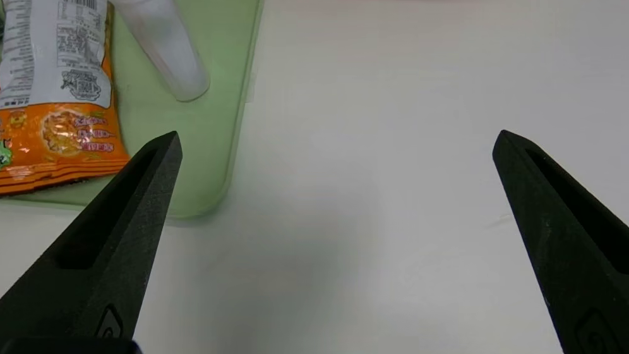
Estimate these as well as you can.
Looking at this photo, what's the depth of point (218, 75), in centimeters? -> 34.8 centimeters
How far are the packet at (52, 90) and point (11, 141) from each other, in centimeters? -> 4.5 centimeters
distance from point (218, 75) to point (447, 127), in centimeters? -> 19.5 centimeters
